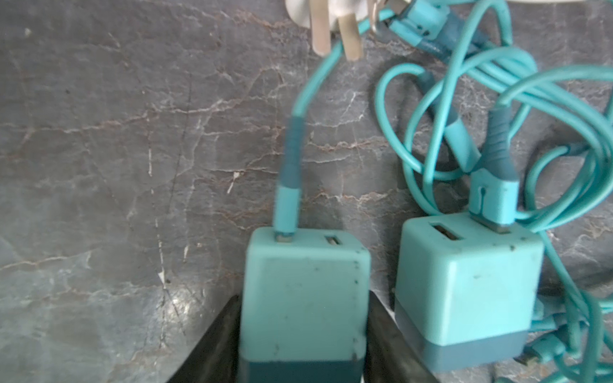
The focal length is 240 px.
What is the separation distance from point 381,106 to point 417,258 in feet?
0.178

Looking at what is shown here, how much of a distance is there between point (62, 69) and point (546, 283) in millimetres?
225

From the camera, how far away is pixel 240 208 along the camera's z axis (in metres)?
0.095

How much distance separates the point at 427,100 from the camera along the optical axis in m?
0.092

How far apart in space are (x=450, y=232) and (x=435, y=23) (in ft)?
0.228

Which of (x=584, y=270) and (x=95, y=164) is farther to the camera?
(x=584, y=270)

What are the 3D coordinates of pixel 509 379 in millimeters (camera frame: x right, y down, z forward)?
(99, 86, 126)

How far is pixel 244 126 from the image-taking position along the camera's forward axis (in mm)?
90

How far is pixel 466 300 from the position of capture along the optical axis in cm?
8.1

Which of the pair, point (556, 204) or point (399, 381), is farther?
point (556, 204)

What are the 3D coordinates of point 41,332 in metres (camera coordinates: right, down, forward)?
(-0.096, 0.047, 0.089)

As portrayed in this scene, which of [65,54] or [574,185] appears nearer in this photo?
[65,54]

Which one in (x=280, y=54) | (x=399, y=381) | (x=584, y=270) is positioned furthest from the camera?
(x=584, y=270)

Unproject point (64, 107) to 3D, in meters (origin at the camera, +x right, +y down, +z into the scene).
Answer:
(-0.084, -0.027, 0.080)

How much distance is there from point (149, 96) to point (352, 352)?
106 millimetres

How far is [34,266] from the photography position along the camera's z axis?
0.281 ft

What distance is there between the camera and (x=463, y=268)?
0.254 feet

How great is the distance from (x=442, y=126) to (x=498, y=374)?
127 millimetres

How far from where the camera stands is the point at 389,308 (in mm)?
112

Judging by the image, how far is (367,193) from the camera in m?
0.103

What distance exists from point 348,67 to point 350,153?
32 mm

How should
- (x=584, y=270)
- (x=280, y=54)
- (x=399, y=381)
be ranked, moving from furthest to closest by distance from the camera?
(x=584, y=270) > (x=280, y=54) > (x=399, y=381)

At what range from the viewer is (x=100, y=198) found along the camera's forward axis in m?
0.086
